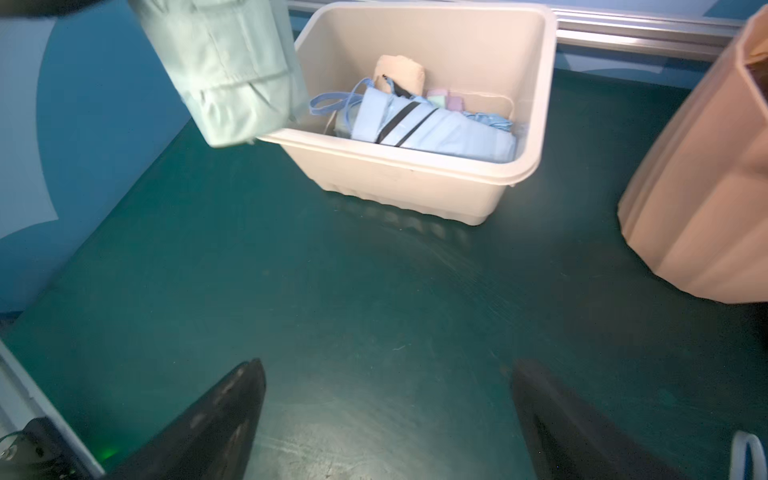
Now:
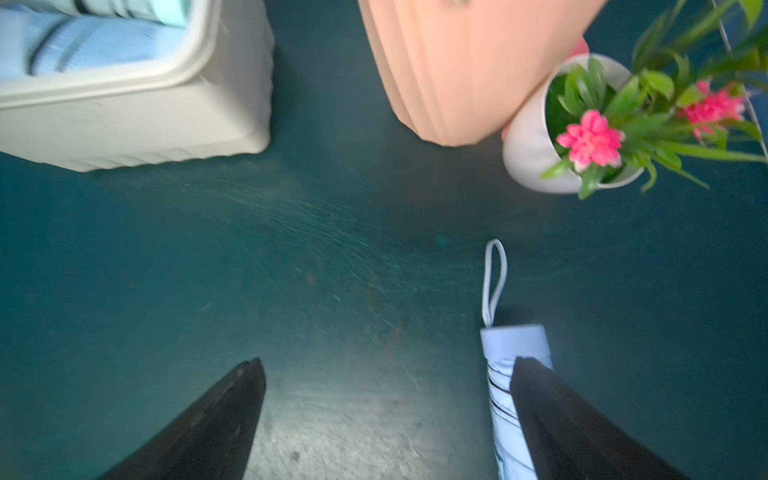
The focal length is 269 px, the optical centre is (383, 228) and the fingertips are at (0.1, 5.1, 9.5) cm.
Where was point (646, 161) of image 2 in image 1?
out of view
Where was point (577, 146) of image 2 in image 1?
out of view
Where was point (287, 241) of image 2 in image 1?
[486, 321]
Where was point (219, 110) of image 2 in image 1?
[488, 200]
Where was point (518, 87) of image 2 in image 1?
out of view
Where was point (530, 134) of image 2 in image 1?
out of view
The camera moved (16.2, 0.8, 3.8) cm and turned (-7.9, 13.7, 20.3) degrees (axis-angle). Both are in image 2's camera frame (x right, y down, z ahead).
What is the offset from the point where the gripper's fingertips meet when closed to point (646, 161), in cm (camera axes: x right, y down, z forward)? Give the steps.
In image 1: out of view, so can't triangulate
Estimated depth ~ 18.5 cm
Right of the camera ~ 18.1 cm
Down from the camera ~ -4.3 cm
Offset = (right, down, depth) - fingertips = (18.1, -4.3, 18.5) - (0.1, 5.1, 9.5) = (18.0, -9.4, 9.0) cm
Between the fingers? no
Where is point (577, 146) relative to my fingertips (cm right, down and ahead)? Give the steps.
In image 1: out of view, so can't triangulate
Estimated depth ~ 17.2 cm
Right of the camera ~ 12.4 cm
Down from the camera ~ -4.9 cm
Offset = (right, down, depth) - fingertips = (12.4, -4.9, 17.2) - (0.1, 5.1, 9.5) = (12.3, -10.0, 7.7) cm
Between the fingers? no
